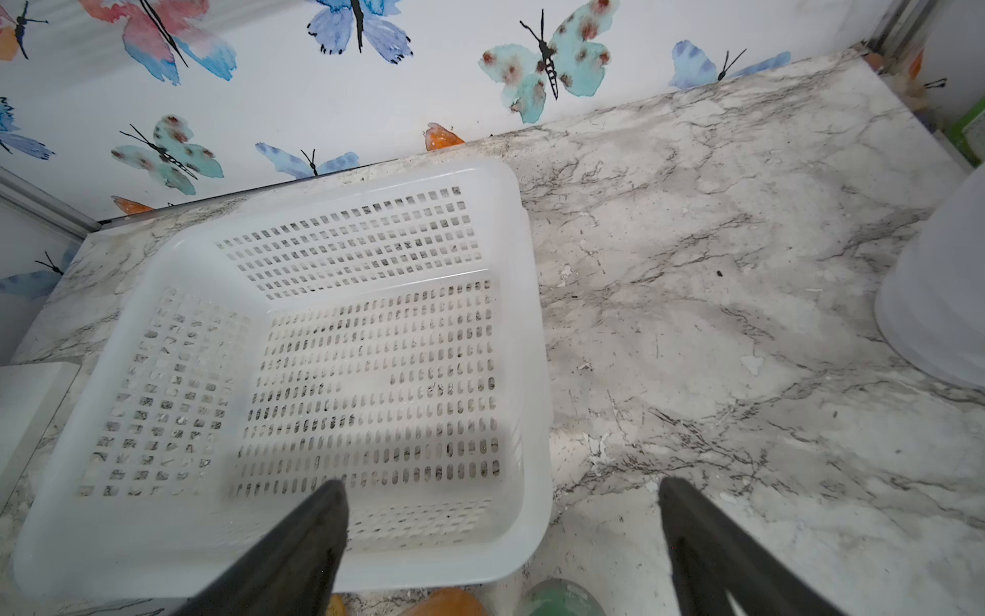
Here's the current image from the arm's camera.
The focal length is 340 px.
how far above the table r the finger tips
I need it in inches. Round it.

I'd estimate 7 in.

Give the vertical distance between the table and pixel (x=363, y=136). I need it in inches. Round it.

It's 1 in up.

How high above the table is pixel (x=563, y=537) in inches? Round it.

It's 0 in up.

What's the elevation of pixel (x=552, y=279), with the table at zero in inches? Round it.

It's 0 in up.

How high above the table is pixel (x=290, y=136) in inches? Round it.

Its height is 2 in.

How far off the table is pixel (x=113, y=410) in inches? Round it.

Its height is 4 in.

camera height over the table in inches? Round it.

The camera is at 11 in.

